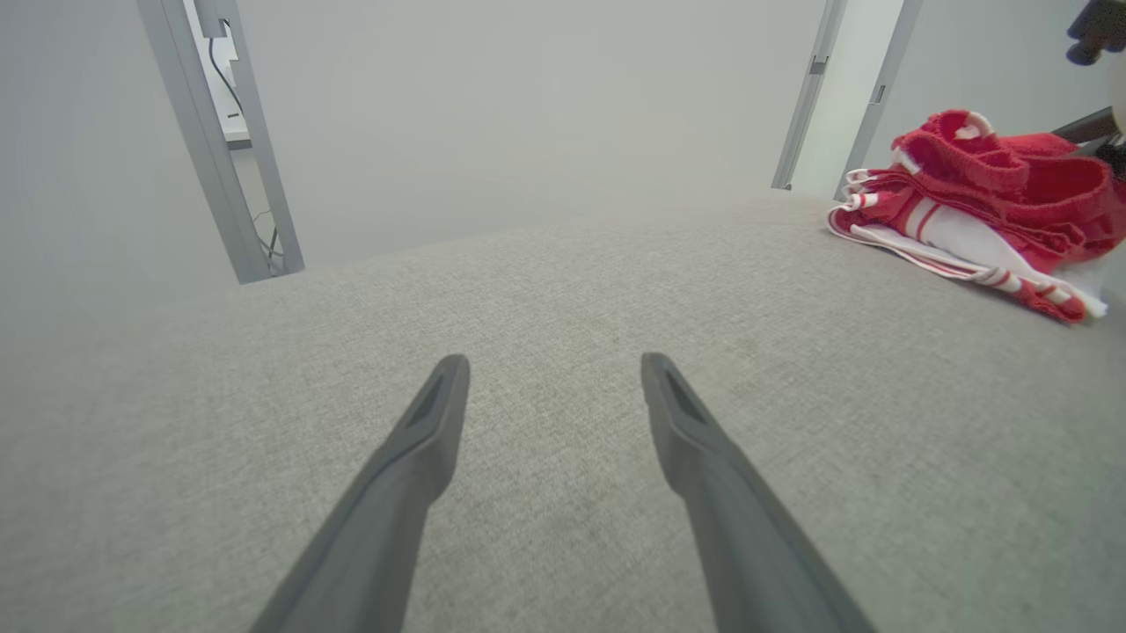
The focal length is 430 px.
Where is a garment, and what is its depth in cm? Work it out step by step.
Position in the image: (994, 202)
Opposite edges: (960, 281), (1014, 136)
Size in pixels = sqrt((1014 - 960)^2 + (281 - 136)^2) = 155 px
True size: about 9.9 cm
Depth = focal length * true size / size in pixels = 430 * 9.9 / 155 = 27.5 cm
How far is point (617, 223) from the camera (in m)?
0.347
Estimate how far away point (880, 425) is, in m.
0.160
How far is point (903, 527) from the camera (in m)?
0.126
